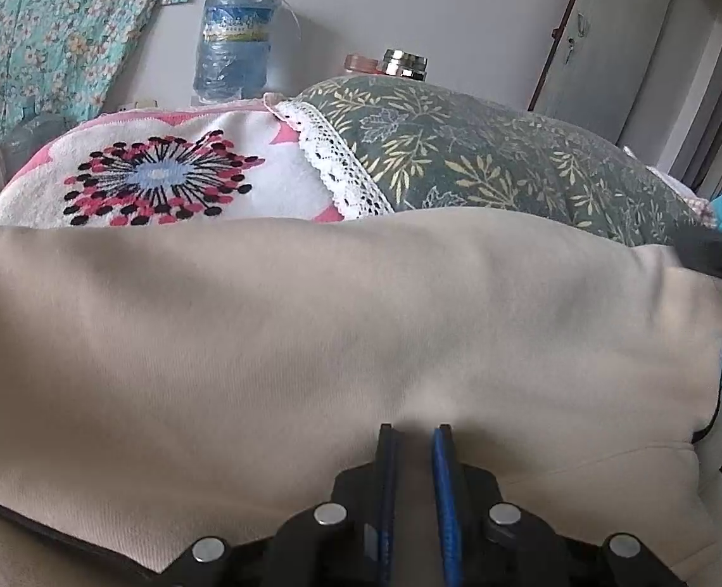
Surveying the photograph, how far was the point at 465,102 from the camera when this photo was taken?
0.301 m

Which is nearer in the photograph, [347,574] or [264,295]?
[347,574]

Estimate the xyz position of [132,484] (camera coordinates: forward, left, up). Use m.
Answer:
(0.080, 0.060, -0.045)

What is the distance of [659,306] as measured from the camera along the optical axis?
0.547 feet

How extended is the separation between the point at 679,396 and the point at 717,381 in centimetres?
3.8

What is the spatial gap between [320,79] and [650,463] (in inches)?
63.62

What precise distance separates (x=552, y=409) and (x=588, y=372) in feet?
0.090

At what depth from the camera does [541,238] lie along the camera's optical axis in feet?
0.513

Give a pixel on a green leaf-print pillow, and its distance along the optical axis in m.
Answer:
[500, 157], 0.216 m

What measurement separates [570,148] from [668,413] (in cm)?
26.6

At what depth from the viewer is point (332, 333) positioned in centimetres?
11.5

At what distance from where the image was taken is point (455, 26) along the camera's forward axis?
137.5cm

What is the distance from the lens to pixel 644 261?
18.2 centimetres

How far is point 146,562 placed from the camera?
6.6 centimetres

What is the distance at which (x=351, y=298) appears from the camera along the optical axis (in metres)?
0.121

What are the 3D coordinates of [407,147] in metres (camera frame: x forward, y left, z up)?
(0.203, -0.023, 0.080)

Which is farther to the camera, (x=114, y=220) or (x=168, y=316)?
(x=114, y=220)

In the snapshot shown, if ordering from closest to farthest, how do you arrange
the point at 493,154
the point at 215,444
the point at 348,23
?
the point at 215,444
the point at 493,154
the point at 348,23
